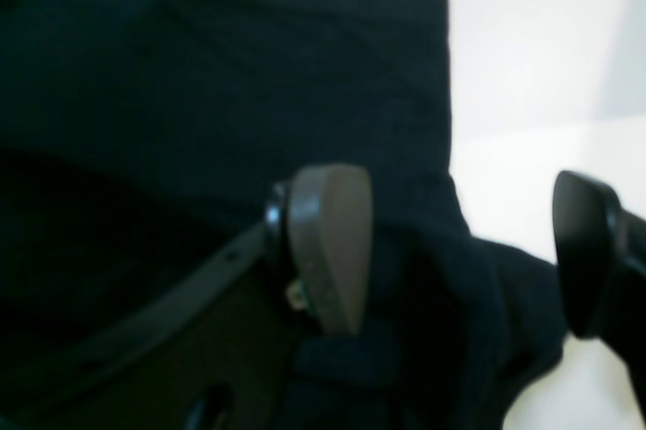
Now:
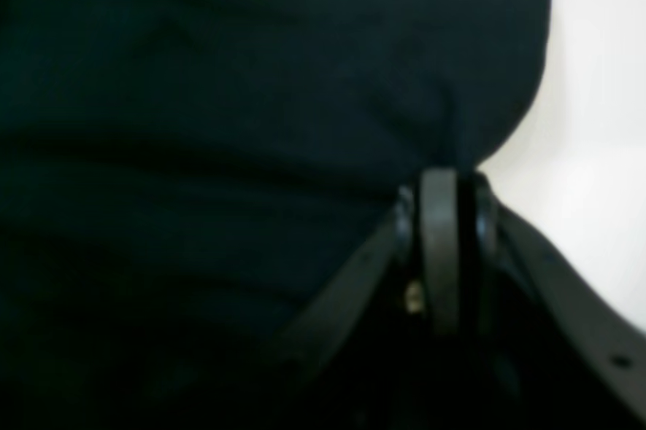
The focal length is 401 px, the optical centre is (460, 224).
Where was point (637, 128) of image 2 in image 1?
[583, 121]
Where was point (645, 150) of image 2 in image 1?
[589, 138]
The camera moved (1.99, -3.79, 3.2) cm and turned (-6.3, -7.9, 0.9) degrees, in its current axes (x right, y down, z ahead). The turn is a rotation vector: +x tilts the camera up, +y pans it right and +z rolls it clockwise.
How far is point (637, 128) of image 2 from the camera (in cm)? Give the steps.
Same point in image 1: (583, 121)
Lens distortion: small
Corrected for the turn = (583, 121) rotated by (6.3, 7.9, -0.9) degrees = (650, 63)
Shift in y = 63 - 128 = -65 px
Pixels from centre = 63 - 224 = -161 px
Depth = (focal length * move down - pixels from centre * move ahead) / shift = (401 * (-3.79) - (-161) * 3.2) / (-65) = (-1519.79 - (-515.2)) / (-65) = -1004.59 / (-65) = 15.5 cm
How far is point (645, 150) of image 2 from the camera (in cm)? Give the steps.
Same point in image 1: (589, 138)
Lens distortion: small
Corrected for the turn = (589, 138) rotated by (6.3, 7.9, -0.9) degrees = (657, 81)
Shift in y = 81 - 150 = -69 px
Pixels from centre = 81 - 224 = -143 px
Depth = (focal length * move down - pixels from centre * move ahead) / shift = (401 * (-3.79) - (-143) * 3.2) / (-69) = (-1519.79 - (-457.6)) / (-69) = -1062.19 / (-69) = 15.4 cm
